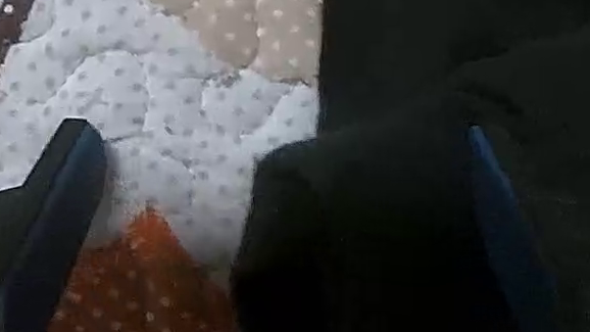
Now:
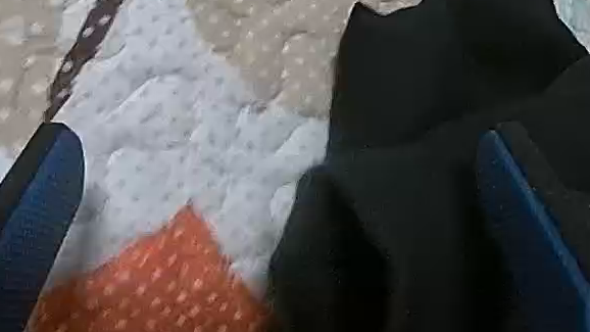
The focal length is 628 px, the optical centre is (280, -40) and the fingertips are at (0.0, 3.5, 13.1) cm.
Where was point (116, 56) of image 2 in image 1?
[45, 35]
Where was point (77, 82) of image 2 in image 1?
[3, 71]
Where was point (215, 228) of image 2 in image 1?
[183, 234]
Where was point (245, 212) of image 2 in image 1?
[219, 212]
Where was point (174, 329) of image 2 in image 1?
out of view
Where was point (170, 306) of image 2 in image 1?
[136, 329]
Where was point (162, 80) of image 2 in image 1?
[102, 57]
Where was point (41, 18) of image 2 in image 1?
out of view
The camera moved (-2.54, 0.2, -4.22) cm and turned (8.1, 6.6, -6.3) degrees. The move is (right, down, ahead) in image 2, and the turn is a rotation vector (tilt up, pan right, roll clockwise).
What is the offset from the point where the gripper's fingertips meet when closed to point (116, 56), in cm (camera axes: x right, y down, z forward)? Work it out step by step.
Match in image 1: (45, 35)
Lens distortion: large, but it mostly cancels out here
Corrected for the turn = (45, 35) rotated by (-8.1, -6.6, 6.3) degrees = (-62, 101)
Shift in x = -62 − 116 = -178 px
Pixels from centre = -62 − 280 = -342 px
Depth = (focal length × move right − pixels from centre × move ahead) ÷ shift = (628 × (-2.54) − (-342) × (-4.22)) ÷ (-178) = (-1595.12 − 1443.24) ÷ (-178) = -3038.36 ÷ (-178) = 17.1 cm
Right of the camera ≈ -4.6 cm
Down from the camera ≈ 2.7 cm
Offset = (right, down, depth) − fingertips = (-4.6, 2.7, 17.1) − (0.0, 3.5, 13.1) = (-4.6, -0.8, 4.0) cm
If I closed now, would that point be between the fingertips? no
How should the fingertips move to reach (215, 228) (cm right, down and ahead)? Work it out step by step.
Match in image 1: (183, 234)
Lens distortion: large, but it mostly cancels out here
Corrected for the turn = (183, 234) rotated by (-8.1, -6.6, 6.3) degrees = (58, 339)
Shift in x = 58 − 215 = -157 px
Pixels from centre = 58 − 280 = -222 px
Depth = (focal length × move right − pixels from centre × move ahead) ÷ shift = (628 × (-2.54) − (-222) × (-4.22)) ÷ (-157) = (-1595.12 − 936.84) ÷ (-157) = -2531.96 ÷ (-157) = 16.1 cm
Right of the camera ≈ -1.8 cm
Down from the camera ≈ 7.4 cm
Offset = (right, down, depth) − fingertips = (-1.8, 7.4, 16.1) − (0.0, 3.5, 13.1) = (-1.8, 3.9, 3.0) cm
If I closed now, would that point be between the fingertips? no
